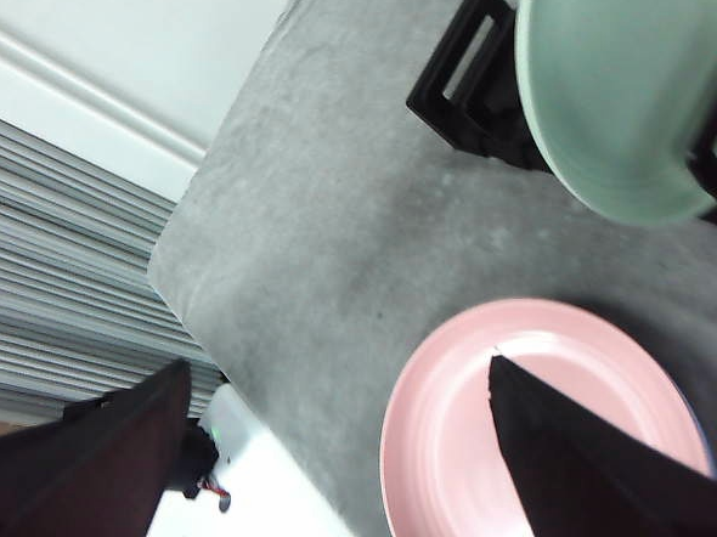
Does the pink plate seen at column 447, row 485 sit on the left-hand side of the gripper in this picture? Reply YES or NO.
NO

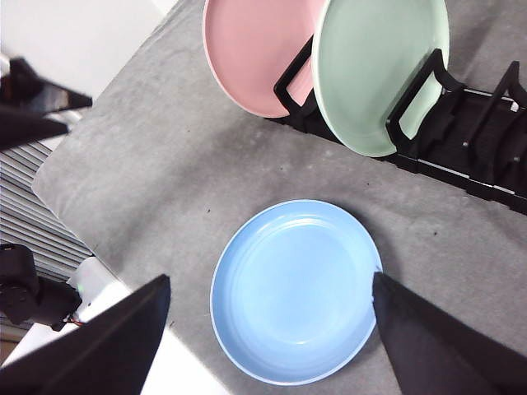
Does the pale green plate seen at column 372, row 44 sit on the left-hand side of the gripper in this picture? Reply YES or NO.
NO

